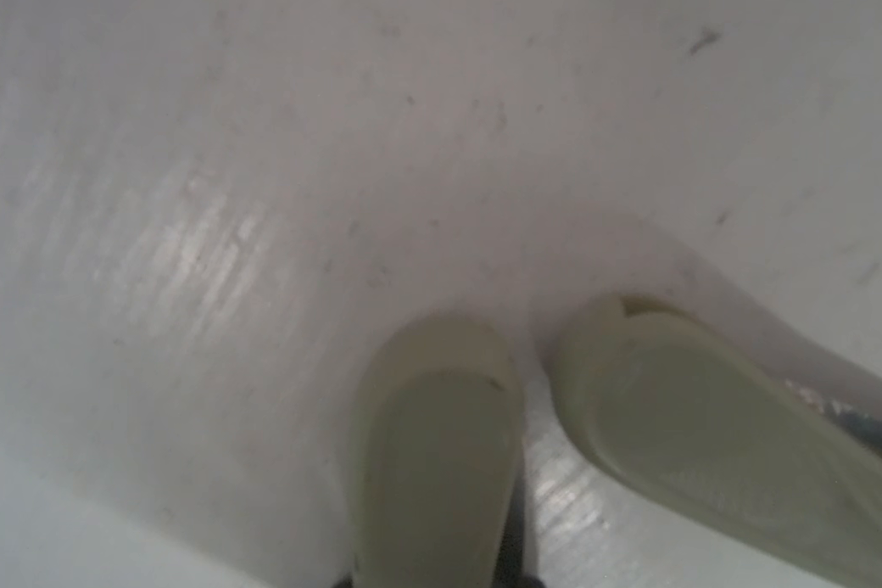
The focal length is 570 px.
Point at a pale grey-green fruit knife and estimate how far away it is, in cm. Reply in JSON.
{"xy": [841, 496], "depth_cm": 7.5}
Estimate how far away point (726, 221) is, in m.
0.070
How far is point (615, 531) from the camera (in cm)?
8.7
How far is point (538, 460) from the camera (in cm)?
8.2
